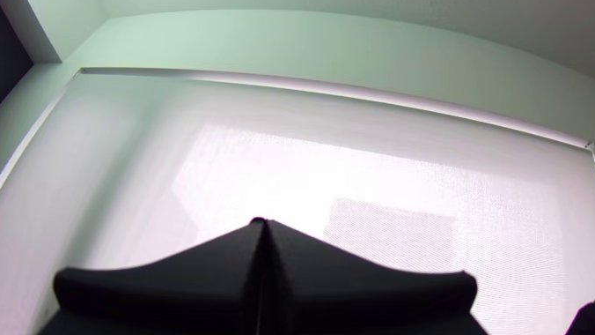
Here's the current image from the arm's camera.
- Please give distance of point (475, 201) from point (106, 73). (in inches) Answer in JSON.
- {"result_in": 48.7}
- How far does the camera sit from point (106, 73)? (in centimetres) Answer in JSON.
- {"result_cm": 93.2}
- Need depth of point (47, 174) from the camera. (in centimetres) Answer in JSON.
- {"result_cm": 69.6}
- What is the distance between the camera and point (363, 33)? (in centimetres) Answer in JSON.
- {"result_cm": 91.5}
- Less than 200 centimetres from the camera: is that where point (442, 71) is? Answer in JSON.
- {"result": true}
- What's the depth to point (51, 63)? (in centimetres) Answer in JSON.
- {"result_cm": 104.7}
